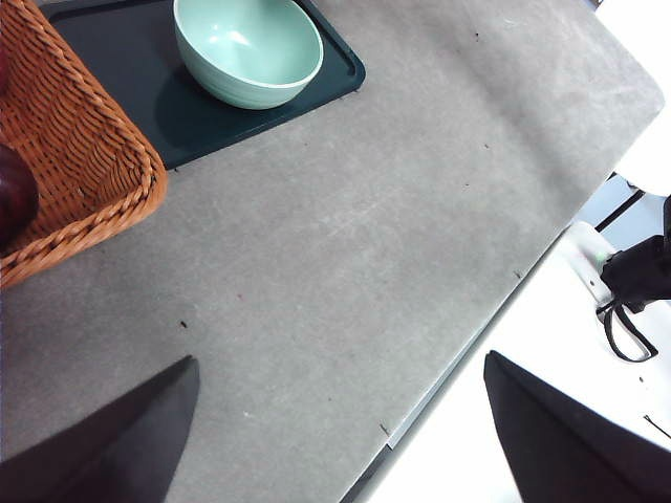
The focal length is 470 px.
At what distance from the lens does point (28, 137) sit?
31.7cm

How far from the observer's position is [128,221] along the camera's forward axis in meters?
0.269

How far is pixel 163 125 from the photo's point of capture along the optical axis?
37.1cm

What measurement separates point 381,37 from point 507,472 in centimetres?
46.2

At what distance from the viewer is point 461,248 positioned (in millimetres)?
457

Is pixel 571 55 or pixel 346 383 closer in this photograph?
pixel 346 383

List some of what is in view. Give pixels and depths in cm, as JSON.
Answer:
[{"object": "basket", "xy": [73, 157], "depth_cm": 31.1}]

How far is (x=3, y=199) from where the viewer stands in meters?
0.247

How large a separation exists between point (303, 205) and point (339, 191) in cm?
4.1

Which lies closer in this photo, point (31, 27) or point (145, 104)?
point (31, 27)

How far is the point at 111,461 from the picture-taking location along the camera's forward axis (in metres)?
0.084

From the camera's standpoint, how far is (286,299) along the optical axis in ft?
1.171

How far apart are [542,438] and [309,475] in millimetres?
251

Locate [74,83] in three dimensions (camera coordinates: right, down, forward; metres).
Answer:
(-0.163, -0.103, 0.291)

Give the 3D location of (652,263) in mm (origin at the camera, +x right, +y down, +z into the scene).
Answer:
(302, 11, 468)

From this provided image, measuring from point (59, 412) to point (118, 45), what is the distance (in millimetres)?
284

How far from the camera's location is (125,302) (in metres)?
0.308
